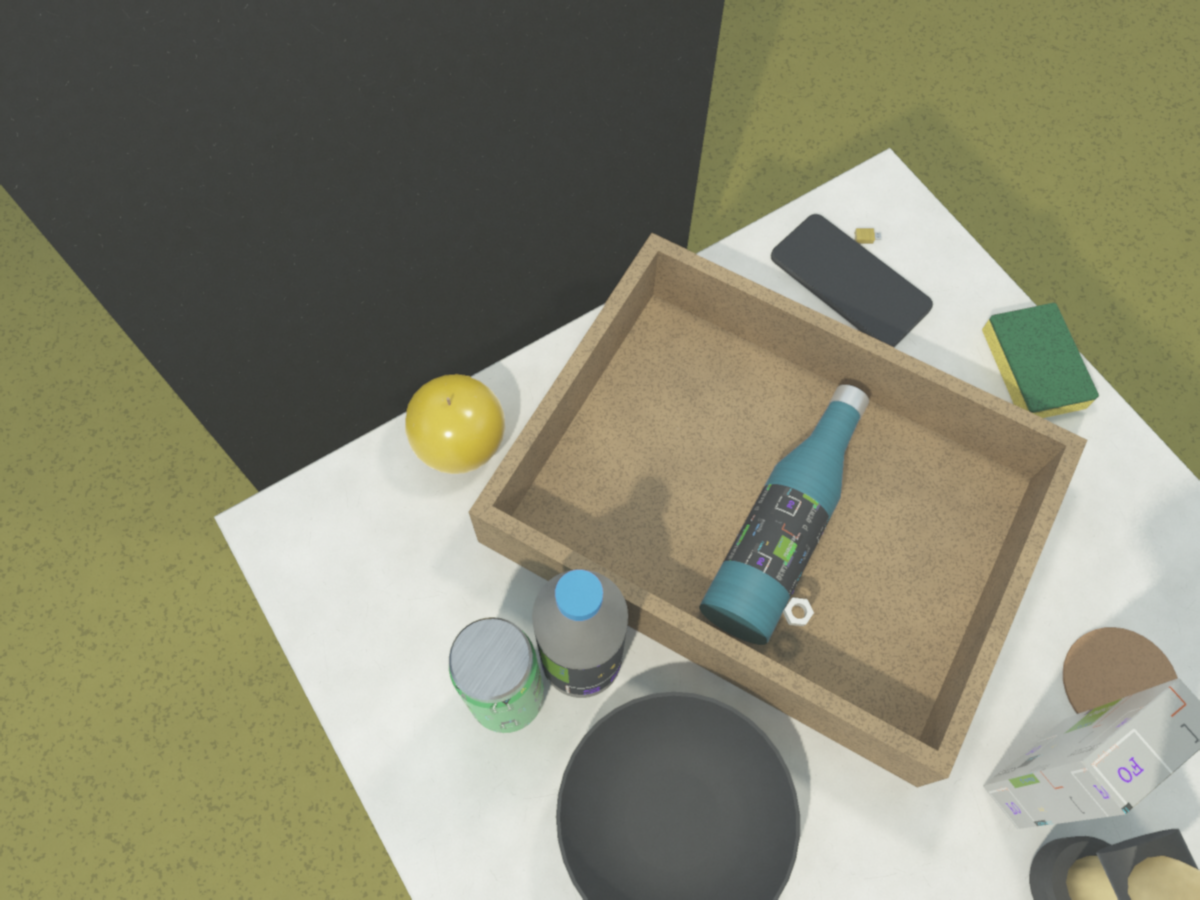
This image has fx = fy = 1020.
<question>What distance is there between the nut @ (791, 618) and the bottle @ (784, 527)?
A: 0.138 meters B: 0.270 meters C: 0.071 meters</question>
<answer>C</answer>
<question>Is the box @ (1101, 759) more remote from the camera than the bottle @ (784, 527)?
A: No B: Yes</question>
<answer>A</answer>
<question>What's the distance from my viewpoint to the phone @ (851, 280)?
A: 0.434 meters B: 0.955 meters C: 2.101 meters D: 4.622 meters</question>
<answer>B</answer>
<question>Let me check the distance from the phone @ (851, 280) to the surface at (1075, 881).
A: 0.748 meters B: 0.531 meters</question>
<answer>B</answer>
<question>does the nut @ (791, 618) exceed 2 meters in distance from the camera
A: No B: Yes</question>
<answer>A</answer>
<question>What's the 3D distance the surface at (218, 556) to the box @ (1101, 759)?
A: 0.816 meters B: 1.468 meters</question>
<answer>B</answer>
